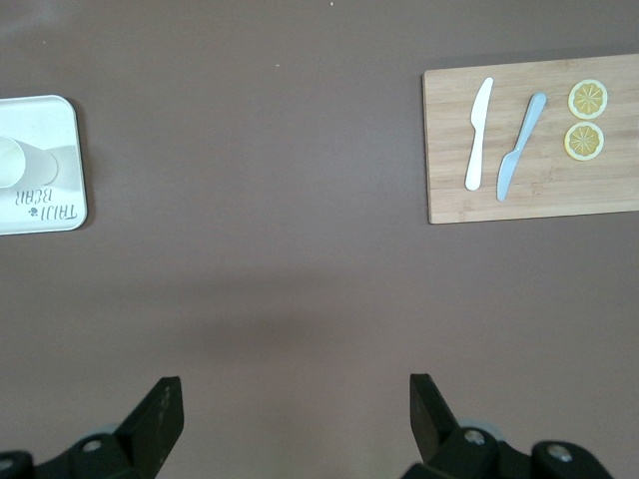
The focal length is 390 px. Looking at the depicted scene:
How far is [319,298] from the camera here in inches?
25.41

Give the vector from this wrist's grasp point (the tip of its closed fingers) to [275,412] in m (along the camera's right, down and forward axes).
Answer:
(-0.070, 0.237, 0.502)

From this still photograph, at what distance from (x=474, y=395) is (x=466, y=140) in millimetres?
423

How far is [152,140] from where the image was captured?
2.078 ft

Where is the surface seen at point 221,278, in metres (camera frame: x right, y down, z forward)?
(-0.169, 0.064, 0.649)

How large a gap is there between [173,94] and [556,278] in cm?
69.5

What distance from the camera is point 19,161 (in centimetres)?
59.8

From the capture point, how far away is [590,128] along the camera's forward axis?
593 mm

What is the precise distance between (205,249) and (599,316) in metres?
0.66

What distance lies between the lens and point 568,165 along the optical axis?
59.9cm

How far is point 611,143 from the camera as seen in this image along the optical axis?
594mm

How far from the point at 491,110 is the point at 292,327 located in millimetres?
473

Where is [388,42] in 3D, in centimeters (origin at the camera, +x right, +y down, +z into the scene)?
(10.6, -31.4, 60.6)

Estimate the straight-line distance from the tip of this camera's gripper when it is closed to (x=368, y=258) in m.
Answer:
0.48

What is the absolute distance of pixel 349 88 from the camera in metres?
0.61

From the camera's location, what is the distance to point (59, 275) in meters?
0.66

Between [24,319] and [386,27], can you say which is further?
[24,319]

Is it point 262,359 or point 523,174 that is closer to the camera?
point 523,174

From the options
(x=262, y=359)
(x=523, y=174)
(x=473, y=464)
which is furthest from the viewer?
(x=262, y=359)

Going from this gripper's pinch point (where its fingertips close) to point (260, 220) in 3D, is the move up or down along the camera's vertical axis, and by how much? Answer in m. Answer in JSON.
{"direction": "up", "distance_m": 0.094}

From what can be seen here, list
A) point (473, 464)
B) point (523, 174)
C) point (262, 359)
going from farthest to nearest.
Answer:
1. point (262, 359)
2. point (523, 174)
3. point (473, 464)

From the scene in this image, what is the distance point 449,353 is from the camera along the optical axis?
0.65 m

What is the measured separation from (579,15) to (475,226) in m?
0.36

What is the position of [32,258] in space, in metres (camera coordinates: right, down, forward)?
(-0.498, 0.031, 0.659)

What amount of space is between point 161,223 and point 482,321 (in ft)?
1.84

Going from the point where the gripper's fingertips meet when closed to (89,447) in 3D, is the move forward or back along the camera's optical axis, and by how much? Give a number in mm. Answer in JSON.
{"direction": "back", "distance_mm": 62}
